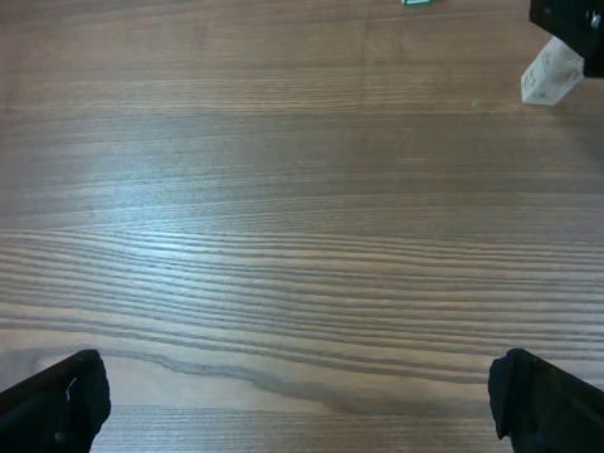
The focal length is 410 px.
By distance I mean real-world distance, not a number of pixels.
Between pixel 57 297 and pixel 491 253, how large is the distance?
1.294ft

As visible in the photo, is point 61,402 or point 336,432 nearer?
point 61,402

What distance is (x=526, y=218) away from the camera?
356mm

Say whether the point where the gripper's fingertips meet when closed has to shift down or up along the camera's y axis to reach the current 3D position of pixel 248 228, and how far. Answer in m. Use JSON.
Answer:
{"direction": "up", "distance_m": 0.032}

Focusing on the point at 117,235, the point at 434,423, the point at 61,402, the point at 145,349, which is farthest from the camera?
the point at 117,235

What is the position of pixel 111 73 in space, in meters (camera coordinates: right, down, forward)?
(-0.198, -0.159, 0.423)

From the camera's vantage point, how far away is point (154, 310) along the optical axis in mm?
367

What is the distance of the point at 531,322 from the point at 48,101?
1.669 feet

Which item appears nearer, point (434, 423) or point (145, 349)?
point (434, 423)

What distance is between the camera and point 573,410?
0.228 ft

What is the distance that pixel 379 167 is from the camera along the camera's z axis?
1.235 feet

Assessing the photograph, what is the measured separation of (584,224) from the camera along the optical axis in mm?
351

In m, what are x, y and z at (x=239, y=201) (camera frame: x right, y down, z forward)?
(-0.058, -0.023, 0.381)

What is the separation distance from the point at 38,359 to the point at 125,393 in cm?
8.9

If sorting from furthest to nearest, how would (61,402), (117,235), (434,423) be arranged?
(117,235)
(434,423)
(61,402)

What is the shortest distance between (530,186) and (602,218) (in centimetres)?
6.5

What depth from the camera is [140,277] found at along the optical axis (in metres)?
0.37

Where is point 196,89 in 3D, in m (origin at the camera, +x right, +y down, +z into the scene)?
(-0.105, -0.137, 0.410)

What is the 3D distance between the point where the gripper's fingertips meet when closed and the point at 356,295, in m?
0.27

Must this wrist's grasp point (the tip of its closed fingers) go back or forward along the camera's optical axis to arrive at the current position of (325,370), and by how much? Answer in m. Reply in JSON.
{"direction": "forward", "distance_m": 0.248}

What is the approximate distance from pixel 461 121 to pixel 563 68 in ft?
0.29

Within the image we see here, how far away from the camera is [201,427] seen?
0.34m

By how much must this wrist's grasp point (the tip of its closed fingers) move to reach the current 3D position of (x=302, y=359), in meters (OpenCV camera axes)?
(0.000, 0.079, 0.252)

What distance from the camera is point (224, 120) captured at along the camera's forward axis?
40.0cm

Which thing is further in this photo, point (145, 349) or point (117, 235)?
point (117, 235)

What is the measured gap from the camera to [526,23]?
15.62 inches

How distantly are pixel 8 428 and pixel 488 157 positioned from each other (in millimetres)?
386
